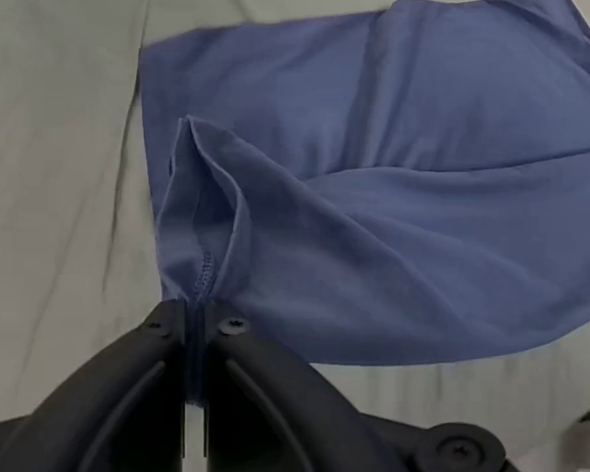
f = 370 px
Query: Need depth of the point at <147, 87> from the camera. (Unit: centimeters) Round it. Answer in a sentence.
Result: The point at <147, 87> sits 28 centimeters from the camera.
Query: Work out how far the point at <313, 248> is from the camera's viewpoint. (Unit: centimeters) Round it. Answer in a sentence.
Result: Looking through the camera, the point at <313, 248> is about 22 centimeters away.
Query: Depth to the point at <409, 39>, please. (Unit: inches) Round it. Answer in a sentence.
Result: The range from the camera to the point at <409, 39> is 13 inches.
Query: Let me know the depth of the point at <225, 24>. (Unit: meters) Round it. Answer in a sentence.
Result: The range from the camera to the point at <225, 24> is 0.32 meters.
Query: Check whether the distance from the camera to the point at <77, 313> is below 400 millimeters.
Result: yes
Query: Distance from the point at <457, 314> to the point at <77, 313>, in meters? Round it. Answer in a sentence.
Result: From the point at <77, 313> to the point at <457, 314> it is 0.24 meters.
